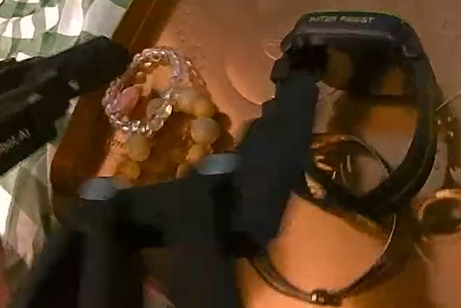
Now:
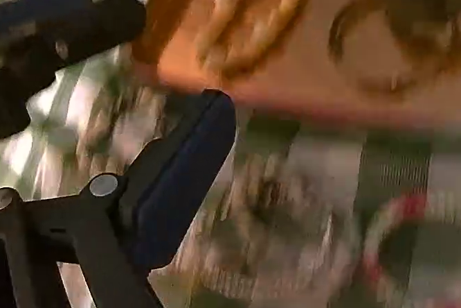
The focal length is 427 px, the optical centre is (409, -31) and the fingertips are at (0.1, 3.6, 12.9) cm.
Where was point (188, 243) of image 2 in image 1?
out of view
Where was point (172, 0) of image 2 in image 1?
[89, 130]
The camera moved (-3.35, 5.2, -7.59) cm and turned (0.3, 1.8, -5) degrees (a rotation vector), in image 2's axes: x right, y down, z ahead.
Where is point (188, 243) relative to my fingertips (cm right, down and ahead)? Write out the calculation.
In image 1: out of view, so can't triangulate
Depth ~ 13.9 cm
Right of the camera ~ -9.6 cm
Down from the camera ~ 11.9 cm
Offset = (right, down, depth) - fingertips = (-9.6, 11.9, 13.9) - (0.1, 3.6, 12.9) = (-9.7, 8.3, 1.0) cm
Between the fingers? no
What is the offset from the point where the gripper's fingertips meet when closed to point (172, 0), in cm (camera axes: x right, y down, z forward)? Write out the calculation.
In image 1: (89, 130)
Lens distortion: too large to triangulate
Depth ~ 24.9 cm
Right of the camera ~ -15.6 cm
Down from the camera ~ 2.0 cm
Offset = (right, down, depth) - fingertips = (-15.6, 2.0, 24.9) - (0.1, 3.6, 12.9) = (-15.7, -1.6, 12.0) cm
Between the fingers? no
